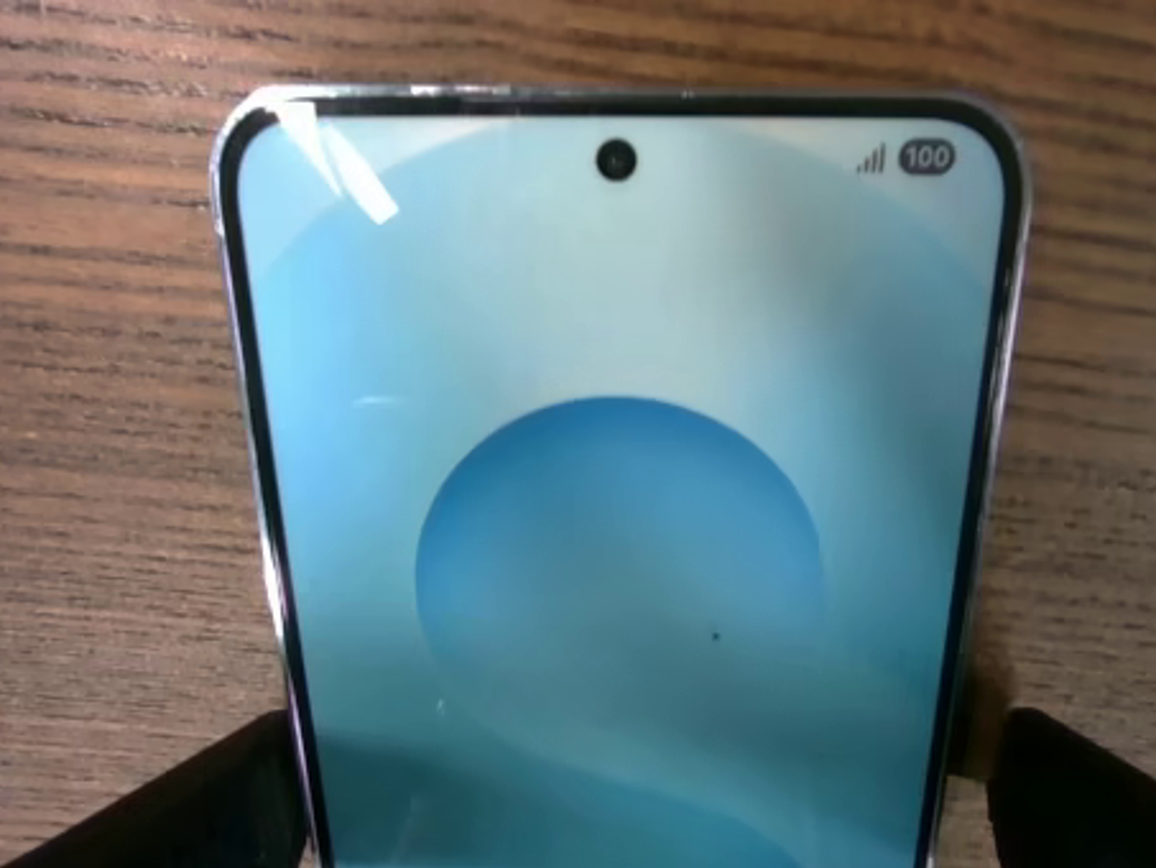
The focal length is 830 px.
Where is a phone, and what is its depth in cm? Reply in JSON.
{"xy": [623, 310], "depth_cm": 7.6}
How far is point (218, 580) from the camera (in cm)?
9.3
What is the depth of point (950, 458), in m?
0.08
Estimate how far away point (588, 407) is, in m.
0.08
